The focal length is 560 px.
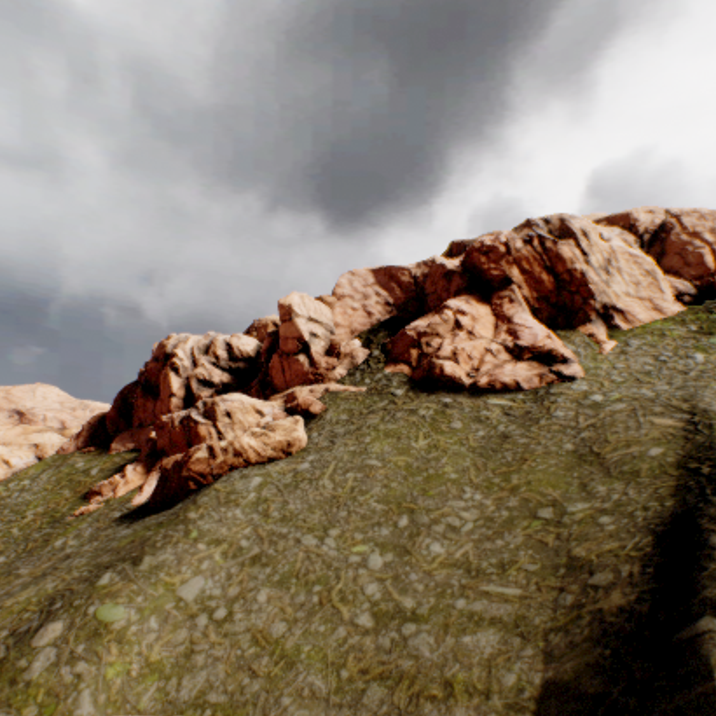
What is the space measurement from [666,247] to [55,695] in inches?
2292

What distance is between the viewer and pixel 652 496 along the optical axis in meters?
24.4

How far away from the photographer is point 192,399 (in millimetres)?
56679

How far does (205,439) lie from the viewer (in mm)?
44158

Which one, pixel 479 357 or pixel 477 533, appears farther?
pixel 479 357

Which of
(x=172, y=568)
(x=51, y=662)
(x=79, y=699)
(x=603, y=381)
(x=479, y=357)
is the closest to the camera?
(x=79, y=699)

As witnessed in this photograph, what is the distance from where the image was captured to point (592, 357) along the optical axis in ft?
146

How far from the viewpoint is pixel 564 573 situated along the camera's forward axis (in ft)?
72.3

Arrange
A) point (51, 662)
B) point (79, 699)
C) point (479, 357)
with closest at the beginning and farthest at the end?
point (79, 699) < point (51, 662) < point (479, 357)

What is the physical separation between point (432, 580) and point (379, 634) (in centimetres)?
376

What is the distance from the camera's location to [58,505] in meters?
45.7

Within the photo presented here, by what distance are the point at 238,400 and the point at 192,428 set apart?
4343 mm

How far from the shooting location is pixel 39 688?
67.6 feet

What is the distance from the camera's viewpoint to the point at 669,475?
25822 millimetres

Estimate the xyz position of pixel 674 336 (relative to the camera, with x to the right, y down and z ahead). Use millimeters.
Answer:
(25129, -1473, 45613)

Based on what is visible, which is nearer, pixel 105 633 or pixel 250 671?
pixel 250 671

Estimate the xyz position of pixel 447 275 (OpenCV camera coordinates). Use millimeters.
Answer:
(8171, -7294, 52612)

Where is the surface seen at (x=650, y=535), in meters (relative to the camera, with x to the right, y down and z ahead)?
(11.47, 7.04, 21.62)

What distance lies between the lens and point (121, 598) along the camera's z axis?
81.7ft

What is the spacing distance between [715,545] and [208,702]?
1886 cm

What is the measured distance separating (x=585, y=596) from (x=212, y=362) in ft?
153

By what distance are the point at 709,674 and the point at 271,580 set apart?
1861 cm

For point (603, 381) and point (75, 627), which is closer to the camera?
point (75, 627)
